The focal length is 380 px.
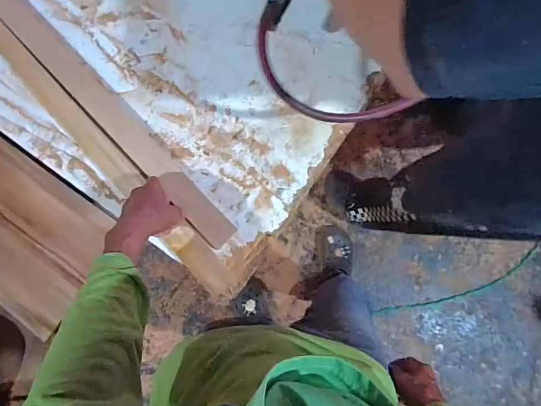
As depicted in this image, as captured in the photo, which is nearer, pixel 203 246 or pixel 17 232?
pixel 203 246

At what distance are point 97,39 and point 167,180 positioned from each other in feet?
1.021

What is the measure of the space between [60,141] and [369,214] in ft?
3.280

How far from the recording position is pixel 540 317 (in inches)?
57.41

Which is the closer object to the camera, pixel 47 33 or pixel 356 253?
pixel 47 33

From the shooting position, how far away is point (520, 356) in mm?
1433

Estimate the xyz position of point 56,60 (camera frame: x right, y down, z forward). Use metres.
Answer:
(-0.397, -0.266, 0.660)

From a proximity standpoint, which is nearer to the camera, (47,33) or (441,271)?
(47,33)

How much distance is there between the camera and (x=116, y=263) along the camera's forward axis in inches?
16.92

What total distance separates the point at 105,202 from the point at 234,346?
0.342 meters

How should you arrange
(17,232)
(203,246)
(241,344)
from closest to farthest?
(241,344), (203,246), (17,232)

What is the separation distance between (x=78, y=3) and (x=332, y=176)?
1.026 meters

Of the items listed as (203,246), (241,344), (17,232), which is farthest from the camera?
(17,232)

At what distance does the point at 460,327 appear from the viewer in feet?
4.760

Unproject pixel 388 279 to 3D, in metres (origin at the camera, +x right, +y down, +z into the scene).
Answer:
(0.415, 0.272, 1.449)

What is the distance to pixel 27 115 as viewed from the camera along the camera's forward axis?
2.159 ft

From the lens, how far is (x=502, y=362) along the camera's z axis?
56.38 inches

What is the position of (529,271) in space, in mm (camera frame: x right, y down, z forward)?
(888, 237, 1478)

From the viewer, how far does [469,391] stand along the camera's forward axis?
1405 mm

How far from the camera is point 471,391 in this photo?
1406 millimetres

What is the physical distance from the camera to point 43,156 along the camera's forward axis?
65.6cm

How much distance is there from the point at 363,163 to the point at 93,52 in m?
1.091

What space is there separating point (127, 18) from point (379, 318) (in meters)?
1.241
